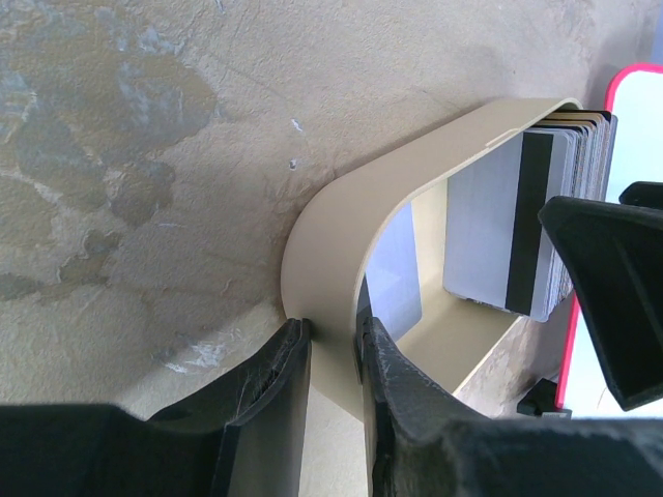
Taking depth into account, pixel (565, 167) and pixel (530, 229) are 3 centimetres apart.
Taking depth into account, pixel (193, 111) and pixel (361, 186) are 6 centimetres apart.
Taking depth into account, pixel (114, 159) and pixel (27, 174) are 2 centimetres apart.
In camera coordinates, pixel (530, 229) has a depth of 19 centimetres.
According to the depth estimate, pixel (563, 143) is 18 centimetres from the camera.
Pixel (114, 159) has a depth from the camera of 12 centimetres.
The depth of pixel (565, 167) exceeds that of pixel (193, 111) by 5 centimetres.
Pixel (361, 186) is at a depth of 15 centimetres.
